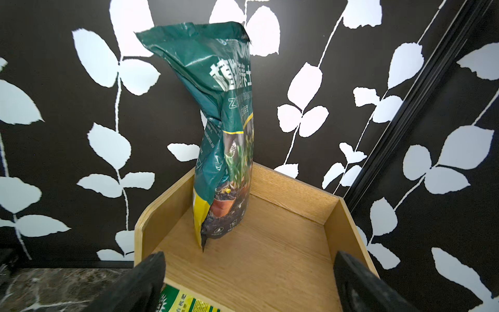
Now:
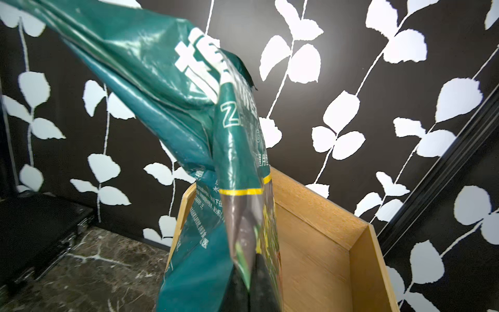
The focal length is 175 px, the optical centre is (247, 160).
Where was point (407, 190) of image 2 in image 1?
[365, 156]
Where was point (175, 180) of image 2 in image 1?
[126, 190]
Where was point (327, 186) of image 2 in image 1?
[296, 165]
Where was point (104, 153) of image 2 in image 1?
[6, 174]
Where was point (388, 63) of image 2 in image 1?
[347, 28]
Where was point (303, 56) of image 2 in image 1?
[260, 21]
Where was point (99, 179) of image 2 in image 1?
[11, 208]
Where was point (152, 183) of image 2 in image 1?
[95, 198]
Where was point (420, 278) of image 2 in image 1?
[378, 230]
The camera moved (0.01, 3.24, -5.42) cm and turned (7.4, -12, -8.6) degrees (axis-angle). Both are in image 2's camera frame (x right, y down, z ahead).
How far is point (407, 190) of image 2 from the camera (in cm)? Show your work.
Match in image 1: (365, 156)
Lens distortion: small
Corrected for the turn = (365, 156) rotated by (-7.4, 12, 8.6) degrees = (427, 205)
Disparity in x = 427 - 407 = 20 px
Pixels from centre = 427 - 247 = 180 px
Depth = (focal length × move right - pixels from centre × move ahead) / disparity = (175 × 0.01 - 180 × (-5.42)) / 20 = (1.75 - (-975.6)) / 20 = 977.35 / 20 = 48.9 cm
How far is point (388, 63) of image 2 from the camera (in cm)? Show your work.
Match in image 1: (347, 28)
Lens distortion: small, but non-square pixels can throw off triangulation
Estimated depth ≈ 39.4 cm
